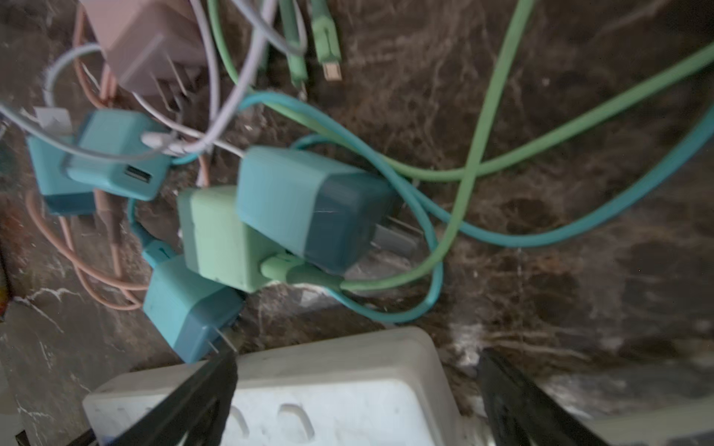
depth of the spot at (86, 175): 0.131 m
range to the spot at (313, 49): 0.106 m
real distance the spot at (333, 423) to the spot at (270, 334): 0.067 m
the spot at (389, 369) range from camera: 0.083 m
